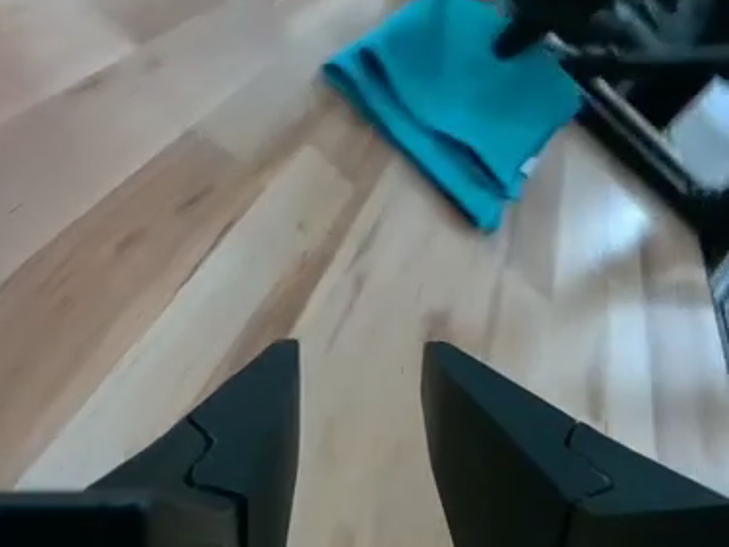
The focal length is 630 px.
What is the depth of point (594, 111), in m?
0.611
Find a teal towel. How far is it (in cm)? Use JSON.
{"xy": [456, 94], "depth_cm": 42.5}
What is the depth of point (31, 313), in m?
0.195
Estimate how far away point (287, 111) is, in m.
0.339
